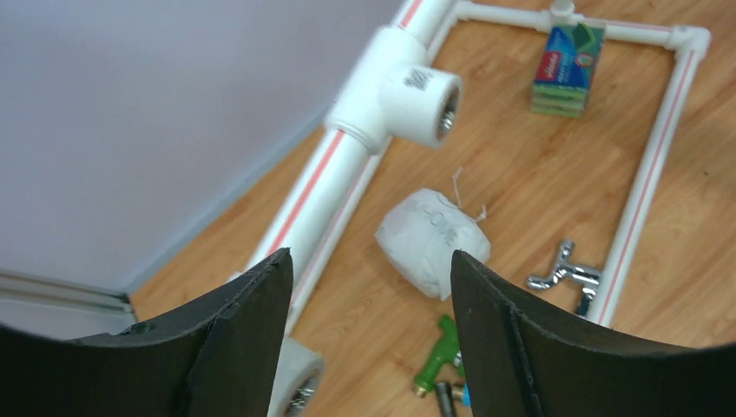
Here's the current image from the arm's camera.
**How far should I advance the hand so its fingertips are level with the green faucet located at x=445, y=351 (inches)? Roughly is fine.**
3

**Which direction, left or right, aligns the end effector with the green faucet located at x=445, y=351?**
right

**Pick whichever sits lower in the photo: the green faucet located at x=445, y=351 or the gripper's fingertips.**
the green faucet located at x=445, y=351

